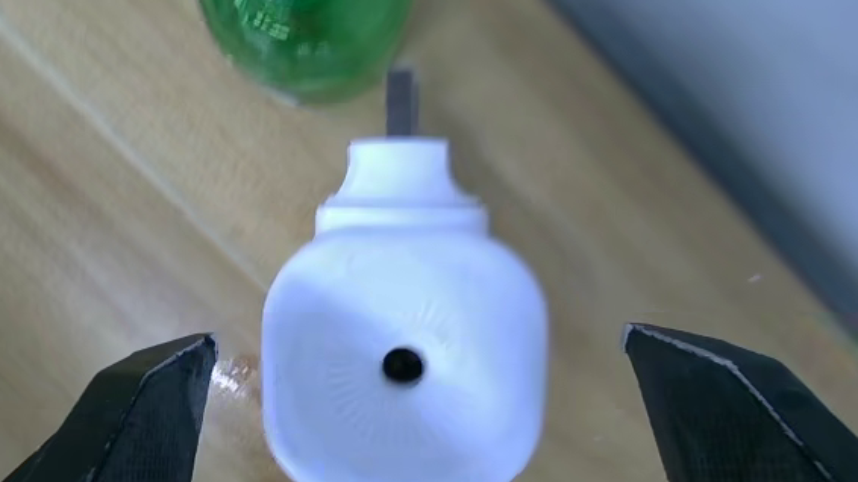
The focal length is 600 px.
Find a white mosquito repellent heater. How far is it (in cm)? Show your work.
Position in the image: (405, 379)
Edges: (270, 289), (538, 289)
Apparent size = 538 - 270 = 268 px
Real size ≈ 4.7 cm
Depth = focal length × real size / apparent size = 600 × 4.7 / 268 = 10.5 cm
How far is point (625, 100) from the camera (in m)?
0.15
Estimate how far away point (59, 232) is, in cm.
15.7
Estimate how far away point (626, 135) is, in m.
0.16
